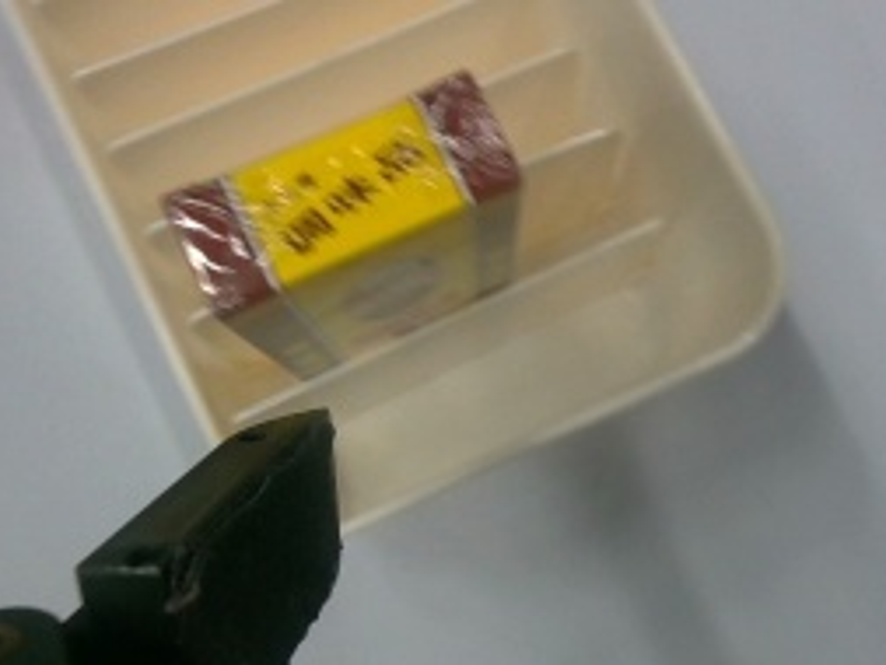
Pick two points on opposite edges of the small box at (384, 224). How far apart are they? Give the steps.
Actual span ≈ 5.7 cm
Endpoints: (208, 298), (518, 169)
Apparent span = √((518 − 208)² + (298 − 169)²) = 336 px
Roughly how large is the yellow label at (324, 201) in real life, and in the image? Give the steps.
Actual span ≈ 3.3 cm
Endpoints: (257, 232), (436, 150)
Apparent span = √((436 − 257)² + (232 − 150)²) = 197 px
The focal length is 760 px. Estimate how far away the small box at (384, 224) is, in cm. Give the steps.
Distance from the camera = focal length × actual span ÷ apparent span = 760 × 5.7 ÷ 336 = 12.9 cm
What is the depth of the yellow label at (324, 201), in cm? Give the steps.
Distance from the camera = focal length × actual span ÷ apparent span = 760 × 3.3 ÷ 197 = 12.7 cm
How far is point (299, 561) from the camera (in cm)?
8.4
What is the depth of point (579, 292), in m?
0.236
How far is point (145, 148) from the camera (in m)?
0.194
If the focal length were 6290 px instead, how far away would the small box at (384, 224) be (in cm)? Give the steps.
Distance from the camera = focal length × actual span ÷ apparent span = 6290 × 5.7 ÷ 336 = 106.7 cm
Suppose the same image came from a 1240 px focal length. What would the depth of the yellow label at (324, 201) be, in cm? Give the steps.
Distance from the camera = focal length × actual span ÷ apparent span = 1240 × 3.3 ÷ 197 = 20.8 cm
